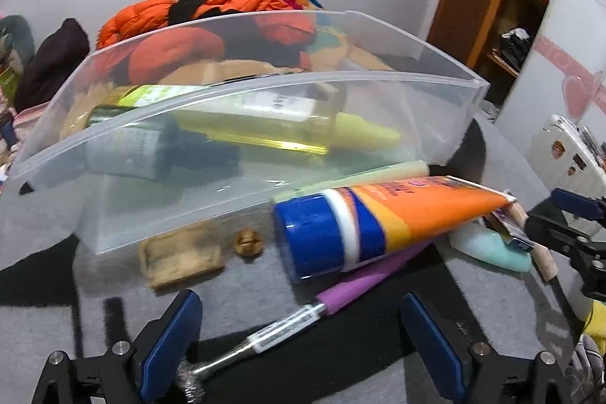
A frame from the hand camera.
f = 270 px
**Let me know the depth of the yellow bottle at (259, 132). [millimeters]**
106 millimeters

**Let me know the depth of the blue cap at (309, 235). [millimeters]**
100 millimeters

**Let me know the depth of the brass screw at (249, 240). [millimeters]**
124 millimeters

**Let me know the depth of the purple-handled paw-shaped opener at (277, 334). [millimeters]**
102 millimeters

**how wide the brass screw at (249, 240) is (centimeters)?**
1.4 centimeters

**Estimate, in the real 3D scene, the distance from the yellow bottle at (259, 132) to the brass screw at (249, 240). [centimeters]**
5.0 centimeters

